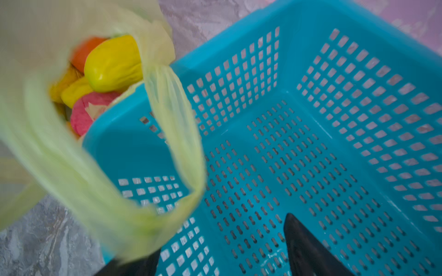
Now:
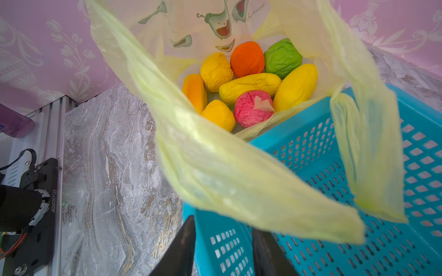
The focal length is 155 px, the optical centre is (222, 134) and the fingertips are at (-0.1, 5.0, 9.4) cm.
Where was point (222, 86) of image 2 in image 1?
[63, 92]
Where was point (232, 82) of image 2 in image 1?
[73, 85]
